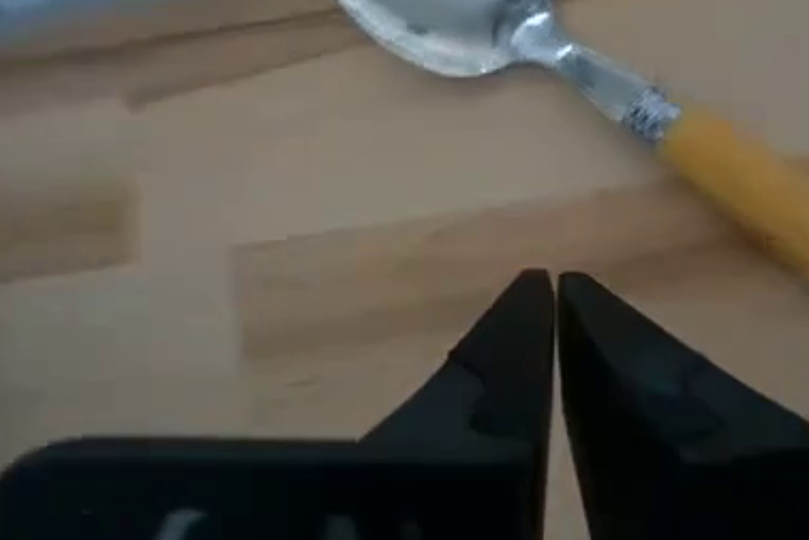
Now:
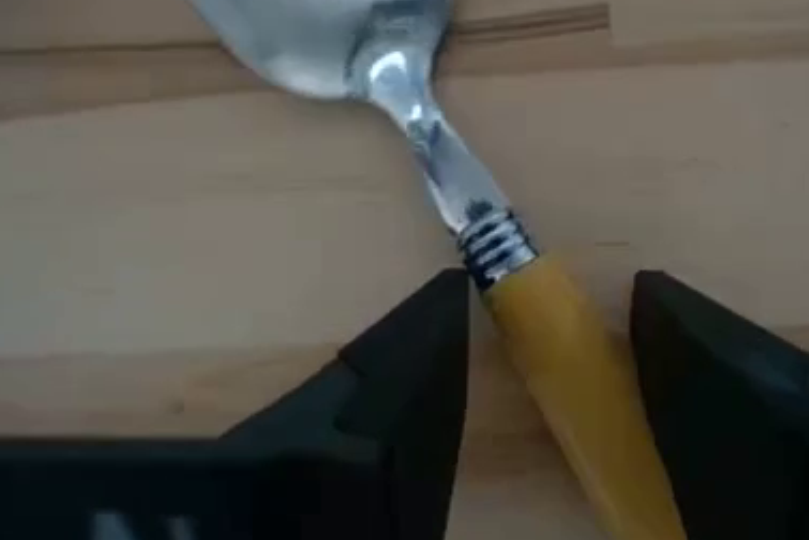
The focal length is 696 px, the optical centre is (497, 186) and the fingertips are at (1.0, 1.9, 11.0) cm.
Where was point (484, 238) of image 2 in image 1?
[638, 115]
